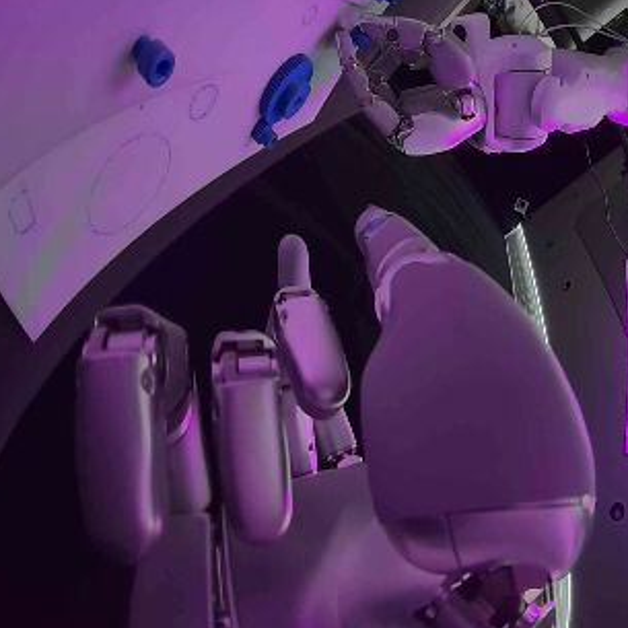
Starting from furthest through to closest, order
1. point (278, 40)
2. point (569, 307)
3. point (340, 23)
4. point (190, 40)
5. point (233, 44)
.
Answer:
point (569, 307), point (340, 23), point (278, 40), point (233, 44), point (190, 40)

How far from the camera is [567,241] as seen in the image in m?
1.791

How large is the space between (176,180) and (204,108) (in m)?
0.052

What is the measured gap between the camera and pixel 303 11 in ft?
0.514

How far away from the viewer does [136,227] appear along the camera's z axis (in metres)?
0.185

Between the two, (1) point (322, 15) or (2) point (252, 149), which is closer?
(1) point (322, 15)

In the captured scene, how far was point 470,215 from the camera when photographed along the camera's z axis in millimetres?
1990

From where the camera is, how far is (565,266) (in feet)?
5.697

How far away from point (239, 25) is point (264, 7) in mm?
19

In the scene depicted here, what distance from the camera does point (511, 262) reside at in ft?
7.840

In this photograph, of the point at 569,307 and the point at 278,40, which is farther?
the point at 569,307

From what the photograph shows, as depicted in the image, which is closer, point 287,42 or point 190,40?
point 190,40

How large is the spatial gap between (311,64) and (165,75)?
183mm

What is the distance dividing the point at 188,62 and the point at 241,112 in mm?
90

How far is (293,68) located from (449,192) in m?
1.959

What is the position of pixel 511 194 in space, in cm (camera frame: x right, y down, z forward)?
(216.2, -108.1, 242.8)

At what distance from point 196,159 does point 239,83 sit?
5.8 cm

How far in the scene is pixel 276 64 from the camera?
19.0 cm

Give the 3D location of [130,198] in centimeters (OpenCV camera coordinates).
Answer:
(-12.2, -5.8, 15.7)

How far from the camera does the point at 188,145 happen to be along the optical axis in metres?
0.175

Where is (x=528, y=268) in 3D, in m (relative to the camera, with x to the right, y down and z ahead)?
(2.069, -0.353, 2.140)

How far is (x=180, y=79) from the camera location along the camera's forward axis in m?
0.122

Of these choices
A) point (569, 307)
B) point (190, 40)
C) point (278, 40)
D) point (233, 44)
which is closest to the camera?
point (190, 40)
